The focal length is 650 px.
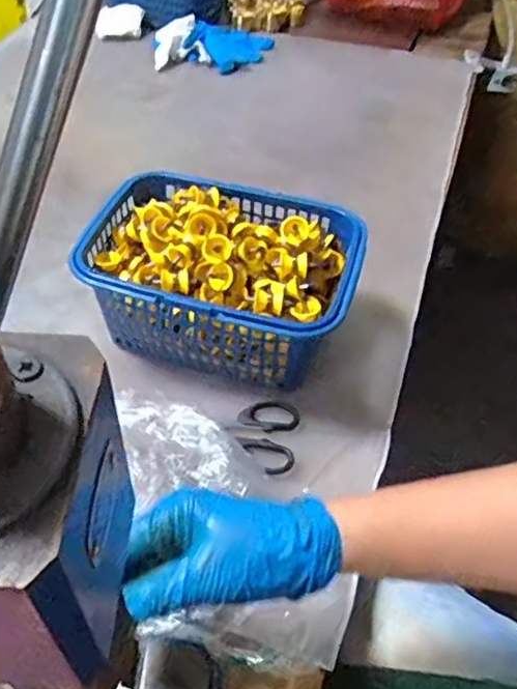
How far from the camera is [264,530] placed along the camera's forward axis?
346 mm

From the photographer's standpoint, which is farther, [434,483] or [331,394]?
[331,394]

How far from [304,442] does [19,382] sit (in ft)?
1.416

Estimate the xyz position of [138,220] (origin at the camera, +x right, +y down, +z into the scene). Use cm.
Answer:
(-11.5, -11.9, 61.0)

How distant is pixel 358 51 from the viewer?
3.688 ft

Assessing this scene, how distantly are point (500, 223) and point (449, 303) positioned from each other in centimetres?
22.8

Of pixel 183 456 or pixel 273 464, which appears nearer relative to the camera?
pixel 183 456

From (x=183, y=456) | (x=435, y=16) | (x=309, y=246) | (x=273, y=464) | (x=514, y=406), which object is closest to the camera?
(x=183, y=456)

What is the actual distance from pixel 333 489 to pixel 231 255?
0.714 ft

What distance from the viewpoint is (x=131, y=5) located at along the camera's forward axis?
43.21 inches

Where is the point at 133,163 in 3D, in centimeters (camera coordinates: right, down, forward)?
(-17.3, -25.1, 87.8)

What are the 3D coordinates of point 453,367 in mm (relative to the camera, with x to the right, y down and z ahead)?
(407, 47, 1403)

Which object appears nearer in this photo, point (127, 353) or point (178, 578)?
point (178, 578)

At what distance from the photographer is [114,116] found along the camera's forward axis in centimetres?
96.4

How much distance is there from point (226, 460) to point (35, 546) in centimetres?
33.9

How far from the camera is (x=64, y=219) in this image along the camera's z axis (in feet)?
2.550

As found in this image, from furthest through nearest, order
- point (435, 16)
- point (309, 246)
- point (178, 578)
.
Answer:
point (435, 16), point (309, 246), point (178, 578)

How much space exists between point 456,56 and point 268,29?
333 mm

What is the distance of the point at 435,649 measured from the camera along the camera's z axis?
1.632ft

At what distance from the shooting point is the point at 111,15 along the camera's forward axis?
109.9 centimetres

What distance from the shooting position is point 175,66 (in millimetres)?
1041

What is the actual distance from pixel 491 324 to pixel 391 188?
2.439ft

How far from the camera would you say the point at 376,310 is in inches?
27.66
